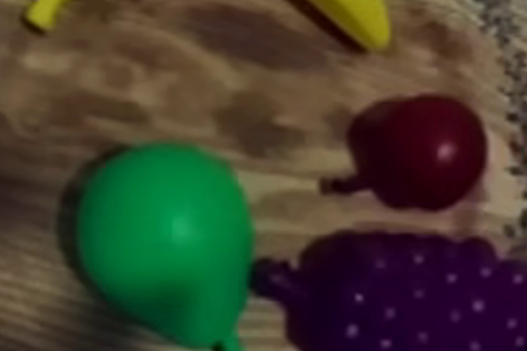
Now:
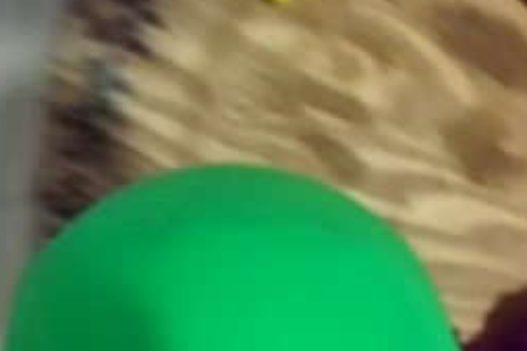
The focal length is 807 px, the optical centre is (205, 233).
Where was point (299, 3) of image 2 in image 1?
[68, 29]
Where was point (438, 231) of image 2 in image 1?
hidden
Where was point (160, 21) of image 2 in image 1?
out of view
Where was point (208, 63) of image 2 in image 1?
out of view
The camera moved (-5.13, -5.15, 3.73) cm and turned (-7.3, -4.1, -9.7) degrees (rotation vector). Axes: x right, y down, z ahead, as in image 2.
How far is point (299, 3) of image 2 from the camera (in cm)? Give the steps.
Match in image 1: (68, 29)
Lens distortion: too large to triangulate
Depth by eye ≈ 29.2 cm
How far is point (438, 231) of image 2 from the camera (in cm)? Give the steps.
Match in image 1: hidden, so can't triangulate
Depth by eye ≈ 31.1 cm
